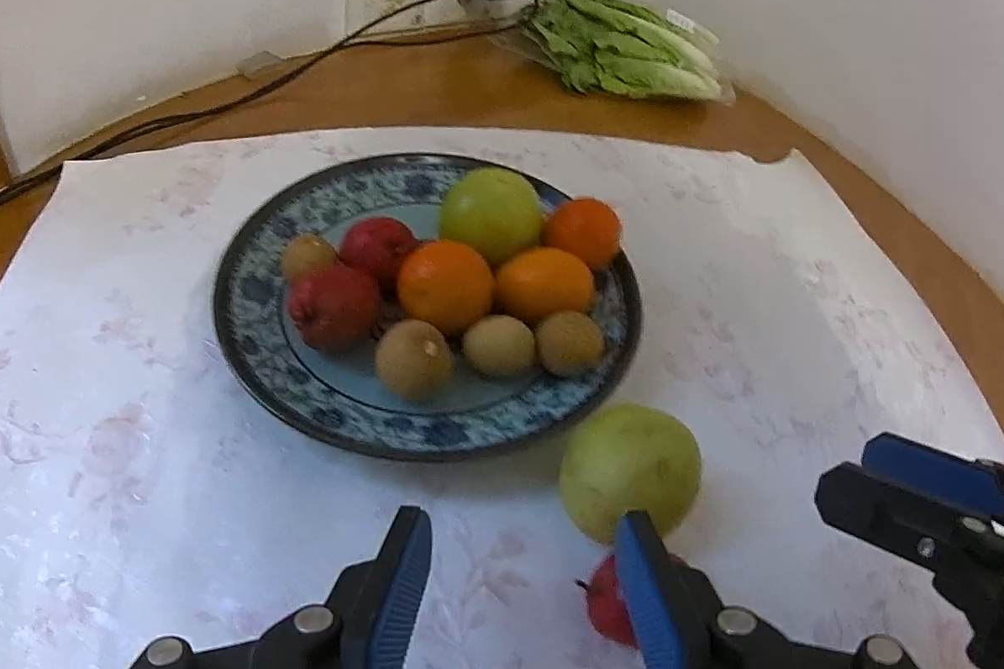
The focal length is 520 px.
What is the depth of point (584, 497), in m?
0.148
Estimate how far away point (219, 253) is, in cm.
21.1
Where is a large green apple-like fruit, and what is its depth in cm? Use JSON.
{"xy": [491, 215], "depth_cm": 19.4}
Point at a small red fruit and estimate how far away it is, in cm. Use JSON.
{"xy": [609, 606], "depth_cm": 13.5}
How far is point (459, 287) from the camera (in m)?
0.177
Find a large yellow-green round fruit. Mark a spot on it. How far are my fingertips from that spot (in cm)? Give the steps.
Where the fingertips would meet: at (517, 526), depth ~ 13.1 cm
Large yellow-green round fruit: at (630, 469), depth ~ 14.3 cm
Ahead = object depth - fingertip depth = 14.3 - 13.1 = 1.2 cm
Right of the fingertips ~ 3.2 cm
Down from the fingertips ~ -1.3 cm
Distance = sqrt(ahead**2 + right**2 + down**2) = sqrt(1.2**2 + 3.2**2 + (-1.3)**2) = 3.7 cm
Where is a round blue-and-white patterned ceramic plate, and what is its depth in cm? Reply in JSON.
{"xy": [265, 354], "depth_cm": 17.2}
